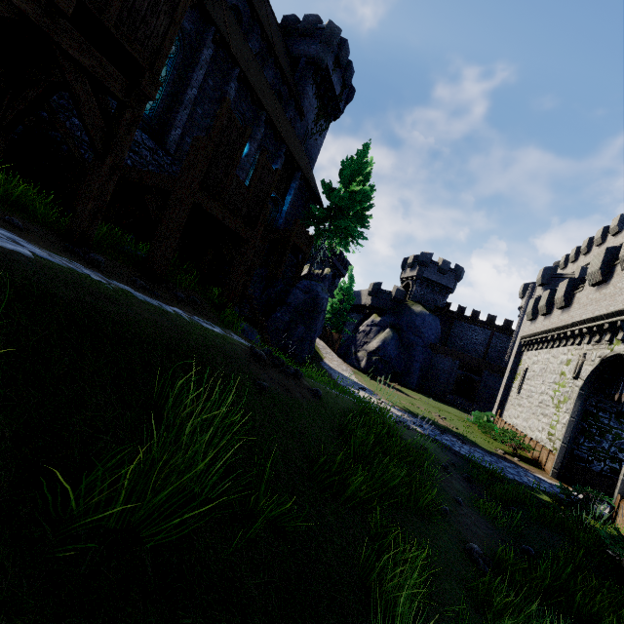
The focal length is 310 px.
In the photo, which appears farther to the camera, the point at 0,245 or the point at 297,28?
the point at 297,28

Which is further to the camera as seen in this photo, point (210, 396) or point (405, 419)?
point (405, 419)

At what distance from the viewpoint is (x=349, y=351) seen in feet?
130

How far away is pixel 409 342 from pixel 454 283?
12.1 metres

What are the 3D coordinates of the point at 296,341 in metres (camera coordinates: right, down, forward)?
(-1.12, 2.21, 23.19)

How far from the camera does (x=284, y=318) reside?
22.5 metres

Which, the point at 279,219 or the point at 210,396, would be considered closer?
the point at 210,396

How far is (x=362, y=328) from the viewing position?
133 feet

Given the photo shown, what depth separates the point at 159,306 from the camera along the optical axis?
3816 mm

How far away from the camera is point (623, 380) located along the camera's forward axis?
1410 centimetres

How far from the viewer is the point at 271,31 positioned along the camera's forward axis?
22.1 meters

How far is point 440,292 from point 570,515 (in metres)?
35.7

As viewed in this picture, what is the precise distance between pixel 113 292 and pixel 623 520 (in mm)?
16096

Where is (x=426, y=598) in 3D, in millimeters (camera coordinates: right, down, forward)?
(1275, 3185, 3473)

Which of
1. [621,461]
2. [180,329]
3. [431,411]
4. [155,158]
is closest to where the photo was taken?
[180,329]

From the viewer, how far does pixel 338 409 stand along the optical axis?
6594 mm

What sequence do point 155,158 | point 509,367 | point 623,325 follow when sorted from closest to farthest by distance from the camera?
point 155,158
point 623,325
point 509,367

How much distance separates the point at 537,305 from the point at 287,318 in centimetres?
2046

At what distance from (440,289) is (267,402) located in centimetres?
4278

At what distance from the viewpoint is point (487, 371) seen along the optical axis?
35.1 meters

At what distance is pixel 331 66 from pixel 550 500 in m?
34.6

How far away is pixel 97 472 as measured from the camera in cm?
175

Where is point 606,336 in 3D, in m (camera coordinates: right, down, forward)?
(14.26, 1.20, 15.09)
